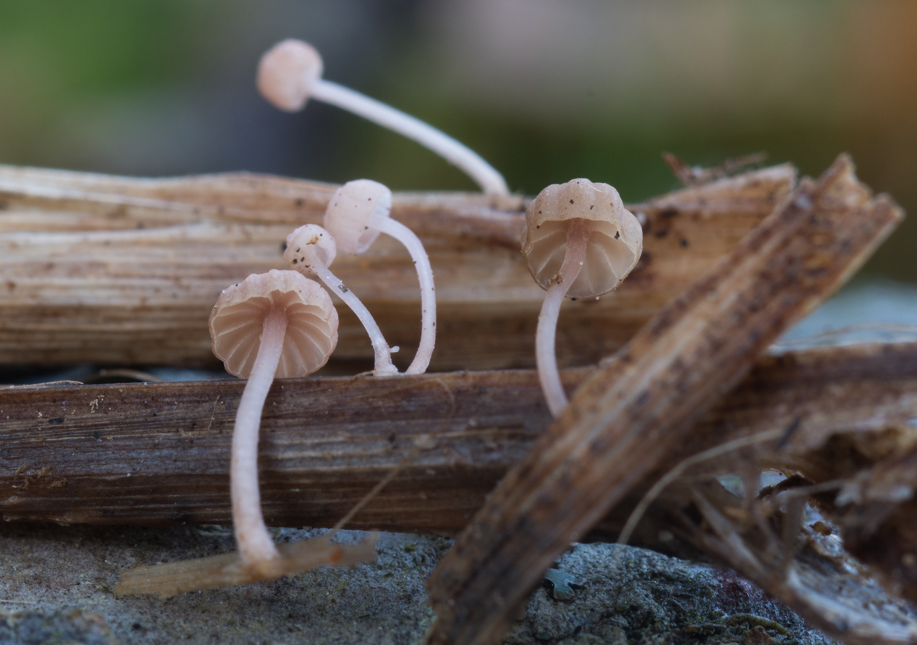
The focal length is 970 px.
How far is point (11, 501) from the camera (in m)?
0.040
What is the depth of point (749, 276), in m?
0.034
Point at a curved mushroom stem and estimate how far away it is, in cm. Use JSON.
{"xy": [248, 449], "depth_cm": 3.6}
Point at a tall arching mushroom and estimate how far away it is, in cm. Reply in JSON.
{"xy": [262, 355], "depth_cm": 3.8}
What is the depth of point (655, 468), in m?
0.034
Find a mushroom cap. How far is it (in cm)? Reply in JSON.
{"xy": [253, 312], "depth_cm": 4.0}
